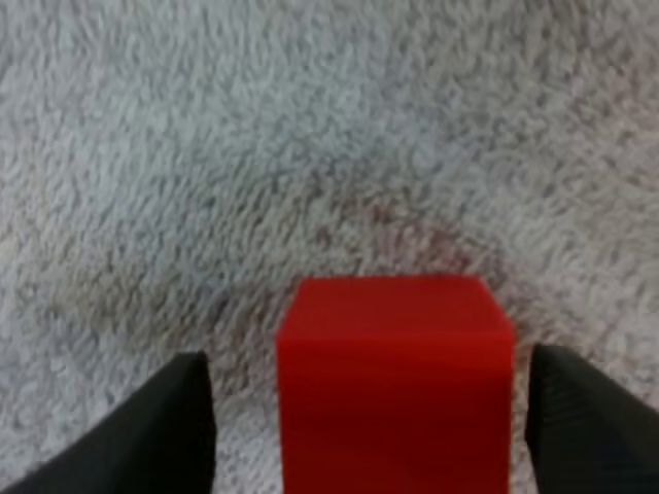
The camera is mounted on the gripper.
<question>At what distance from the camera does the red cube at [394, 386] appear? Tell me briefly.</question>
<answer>Around 10.5 centimeters.</answer>
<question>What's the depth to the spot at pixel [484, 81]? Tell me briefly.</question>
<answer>12.9 centimeters, roughly.</answer>
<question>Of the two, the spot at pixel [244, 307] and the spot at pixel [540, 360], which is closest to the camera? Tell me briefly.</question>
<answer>Looks like the spot at pixel [540, 360].</answer>
